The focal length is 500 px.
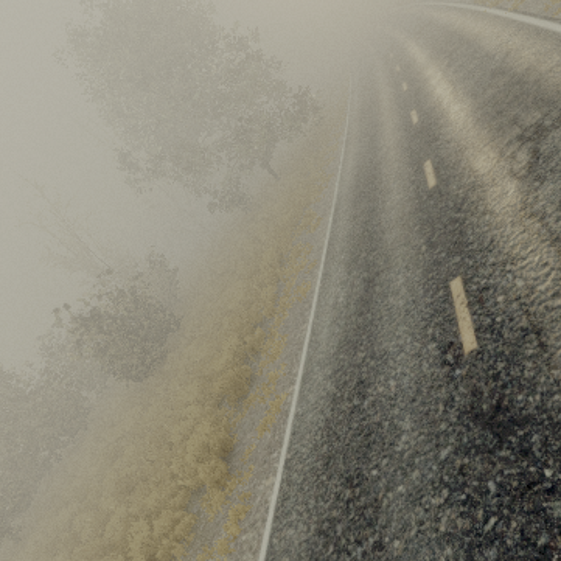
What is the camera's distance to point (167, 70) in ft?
82.7

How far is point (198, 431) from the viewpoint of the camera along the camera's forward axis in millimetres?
11534

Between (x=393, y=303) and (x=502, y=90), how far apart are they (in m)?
5.65

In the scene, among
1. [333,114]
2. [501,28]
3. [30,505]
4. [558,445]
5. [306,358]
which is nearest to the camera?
[558,445]

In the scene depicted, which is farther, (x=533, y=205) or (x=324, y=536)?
(x=533, y=205)

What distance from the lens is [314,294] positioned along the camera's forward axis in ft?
38.3

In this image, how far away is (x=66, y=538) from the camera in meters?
14.4

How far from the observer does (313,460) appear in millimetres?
6873

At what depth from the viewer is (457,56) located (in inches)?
595

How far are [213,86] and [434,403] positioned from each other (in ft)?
86.2

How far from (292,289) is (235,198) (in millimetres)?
20430

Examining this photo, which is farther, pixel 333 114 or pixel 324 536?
pixel 333 114

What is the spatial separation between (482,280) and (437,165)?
4.72 meters

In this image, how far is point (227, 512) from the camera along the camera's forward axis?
8.47 m

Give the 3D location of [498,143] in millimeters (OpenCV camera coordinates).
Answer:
(3827, -2409, 8480)

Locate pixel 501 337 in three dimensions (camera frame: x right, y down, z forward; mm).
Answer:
(2364, 610, 5217)

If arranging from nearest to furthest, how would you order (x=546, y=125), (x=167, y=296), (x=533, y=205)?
(x=533, y=205) → (x=546, y=125) → (x=167, y=296)

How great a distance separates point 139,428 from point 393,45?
85.5 feet

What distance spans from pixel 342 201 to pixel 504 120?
6616mm

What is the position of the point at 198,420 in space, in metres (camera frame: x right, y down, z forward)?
(-2.07, 3.53, 12.86)

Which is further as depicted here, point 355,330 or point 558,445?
point 355,330

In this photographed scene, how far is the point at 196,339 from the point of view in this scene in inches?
740
